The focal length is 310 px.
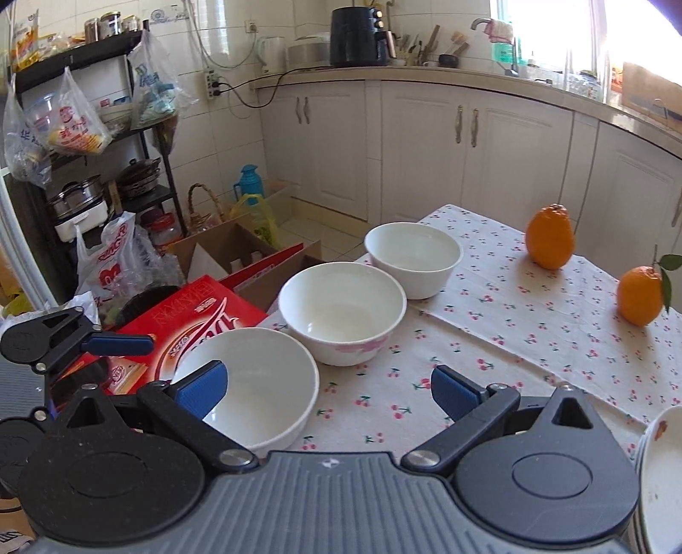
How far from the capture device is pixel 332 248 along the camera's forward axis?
153.9cm

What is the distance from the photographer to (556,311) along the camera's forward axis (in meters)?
0.322

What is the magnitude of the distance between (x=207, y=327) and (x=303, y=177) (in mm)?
1340

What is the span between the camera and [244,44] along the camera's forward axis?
1.319m

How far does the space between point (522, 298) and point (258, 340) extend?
31.4cm

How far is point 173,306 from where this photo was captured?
0.589 metres

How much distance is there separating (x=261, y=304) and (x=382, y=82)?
97.7cm

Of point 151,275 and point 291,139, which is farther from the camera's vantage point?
point 291,139

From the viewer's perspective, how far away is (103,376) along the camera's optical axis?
1.420ft

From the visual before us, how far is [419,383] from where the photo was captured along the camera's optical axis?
26.7cm

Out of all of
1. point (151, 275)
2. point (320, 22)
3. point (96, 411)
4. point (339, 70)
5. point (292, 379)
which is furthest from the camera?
point (320, 22)

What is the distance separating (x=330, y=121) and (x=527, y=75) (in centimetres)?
97.1

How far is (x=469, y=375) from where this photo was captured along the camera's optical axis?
267mm

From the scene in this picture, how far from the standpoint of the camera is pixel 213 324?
53.8 cm

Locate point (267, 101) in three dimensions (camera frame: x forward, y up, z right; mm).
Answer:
(1520, 1066, -352)

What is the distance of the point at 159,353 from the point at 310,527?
0.547m

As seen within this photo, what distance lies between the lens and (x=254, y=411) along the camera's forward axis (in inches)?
9.71

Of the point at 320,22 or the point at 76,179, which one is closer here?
the point at 76,179

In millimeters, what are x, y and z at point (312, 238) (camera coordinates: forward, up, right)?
(1627, 282, -93)

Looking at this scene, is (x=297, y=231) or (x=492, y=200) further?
(x=297, y=231)

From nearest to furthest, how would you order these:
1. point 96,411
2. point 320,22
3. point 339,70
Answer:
point 96,411 → point 339,70 → point 320,22

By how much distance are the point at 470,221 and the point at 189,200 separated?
148.3 cm

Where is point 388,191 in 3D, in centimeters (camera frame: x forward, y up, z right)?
(133.3, 44.6, 25.5)
